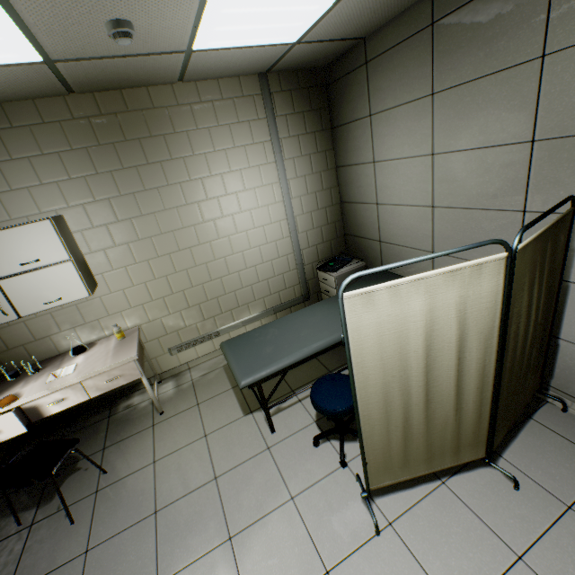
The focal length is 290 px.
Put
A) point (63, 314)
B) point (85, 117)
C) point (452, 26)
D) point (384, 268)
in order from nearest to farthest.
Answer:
point (384, 268) → point (452, 26) → point (85, 117) → point (63, 314)

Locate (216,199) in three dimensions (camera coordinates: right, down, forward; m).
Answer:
(-0.87, -1.09, 3.54)

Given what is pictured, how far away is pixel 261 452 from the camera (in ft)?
8.56

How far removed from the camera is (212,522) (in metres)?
2.16

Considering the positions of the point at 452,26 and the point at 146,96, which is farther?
the point at 146,96

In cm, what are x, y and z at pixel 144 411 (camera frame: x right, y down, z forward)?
(-170, 147, 340)

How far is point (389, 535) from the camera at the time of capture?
188 centimetres

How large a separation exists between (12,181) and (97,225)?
75cm

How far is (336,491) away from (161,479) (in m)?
1.56

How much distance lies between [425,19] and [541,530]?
12.3 ft

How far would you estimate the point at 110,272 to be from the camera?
3.29m

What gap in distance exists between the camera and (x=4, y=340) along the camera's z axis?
305 cm

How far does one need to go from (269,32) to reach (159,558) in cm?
406

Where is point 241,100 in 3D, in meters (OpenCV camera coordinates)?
(-0.54, -2.18, 3.34)

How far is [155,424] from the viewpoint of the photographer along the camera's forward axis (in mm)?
3182

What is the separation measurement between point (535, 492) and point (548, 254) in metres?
1.59

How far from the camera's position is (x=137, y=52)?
2184 mm

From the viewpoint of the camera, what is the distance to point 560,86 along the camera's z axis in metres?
1.79

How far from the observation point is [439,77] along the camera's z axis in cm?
241

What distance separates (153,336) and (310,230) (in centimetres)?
258

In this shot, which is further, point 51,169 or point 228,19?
point 51,169

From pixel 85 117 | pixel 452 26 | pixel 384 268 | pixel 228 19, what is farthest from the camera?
pixel 85 117

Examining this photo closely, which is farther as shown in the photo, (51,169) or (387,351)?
(51,169)
